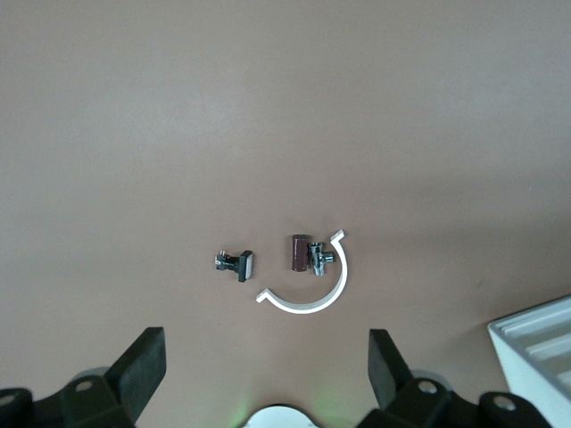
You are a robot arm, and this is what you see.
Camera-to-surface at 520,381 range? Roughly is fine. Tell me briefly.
Depth: 23 inches.
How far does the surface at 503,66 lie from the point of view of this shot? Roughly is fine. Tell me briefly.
Around 21 inches.
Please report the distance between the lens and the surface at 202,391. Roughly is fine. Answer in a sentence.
Its depth is about 27 inches.
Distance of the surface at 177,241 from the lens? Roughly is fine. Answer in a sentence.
I'd say 25 inches.
